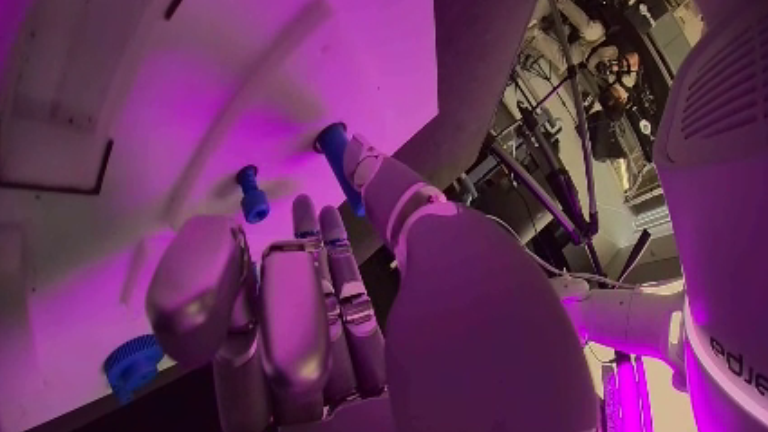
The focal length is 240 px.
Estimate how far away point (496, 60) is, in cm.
21.5
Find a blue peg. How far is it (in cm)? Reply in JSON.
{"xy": [252, 194], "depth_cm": 10.4}
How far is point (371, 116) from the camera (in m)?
0.16
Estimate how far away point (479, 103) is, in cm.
29.4
